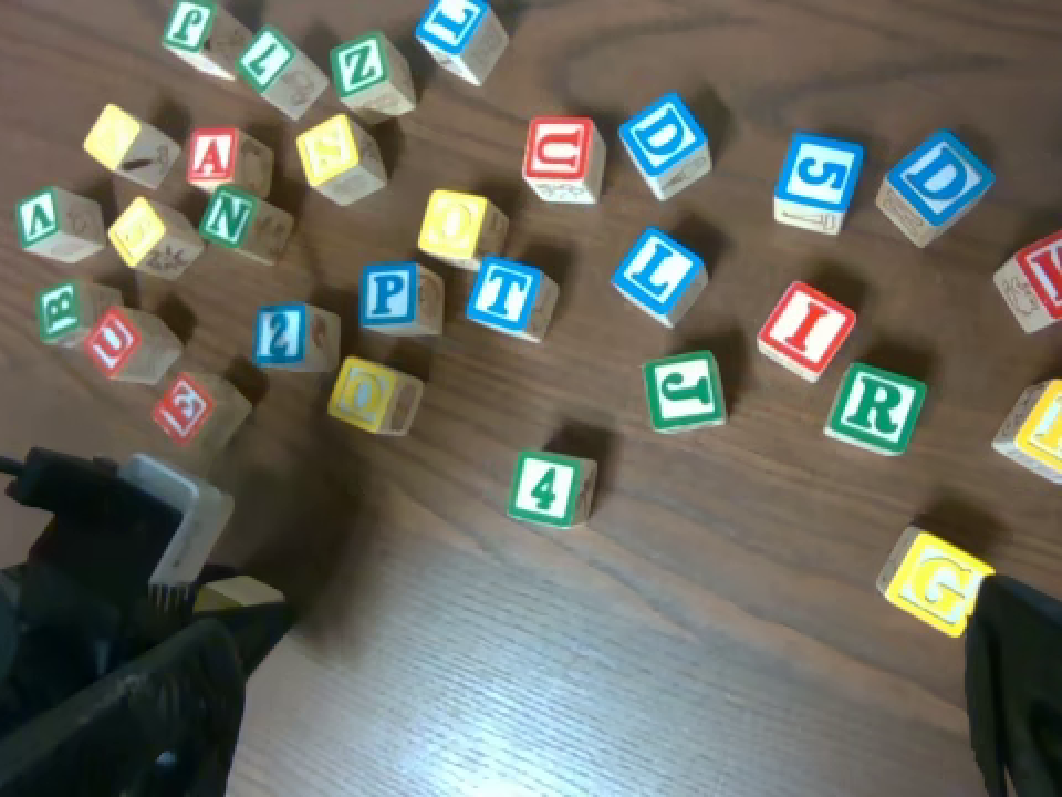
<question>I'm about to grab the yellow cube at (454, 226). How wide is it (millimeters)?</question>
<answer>41 mm.</answer>
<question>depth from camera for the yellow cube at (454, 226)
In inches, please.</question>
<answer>13.4 in.</answer>
